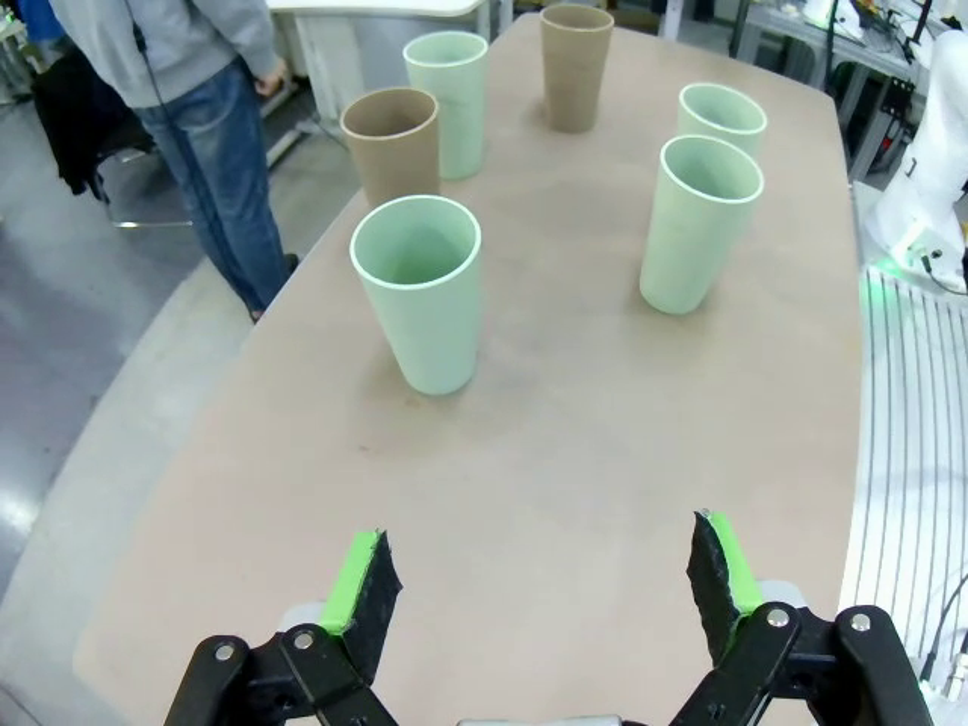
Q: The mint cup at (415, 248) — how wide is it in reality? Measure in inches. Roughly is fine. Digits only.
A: 3
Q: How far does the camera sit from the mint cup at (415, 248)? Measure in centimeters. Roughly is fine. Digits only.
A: 41
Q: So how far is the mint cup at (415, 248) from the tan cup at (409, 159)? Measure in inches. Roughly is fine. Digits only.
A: 4
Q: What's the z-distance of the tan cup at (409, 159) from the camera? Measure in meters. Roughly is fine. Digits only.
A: 0.45
